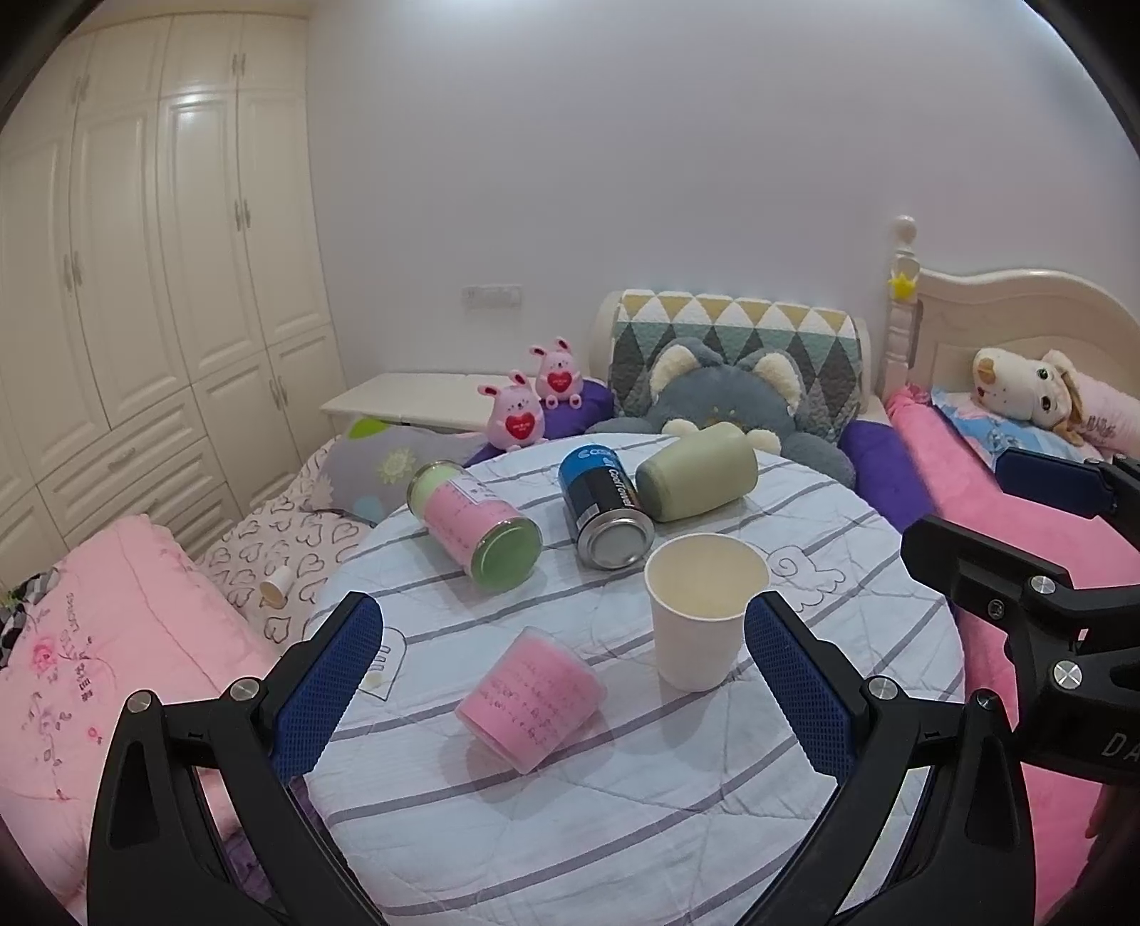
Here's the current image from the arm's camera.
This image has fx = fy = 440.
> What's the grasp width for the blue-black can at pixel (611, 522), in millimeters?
56 mm
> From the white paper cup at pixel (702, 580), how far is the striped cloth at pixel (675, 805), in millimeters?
142 mm
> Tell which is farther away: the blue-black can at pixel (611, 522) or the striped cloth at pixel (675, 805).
the blue-black can
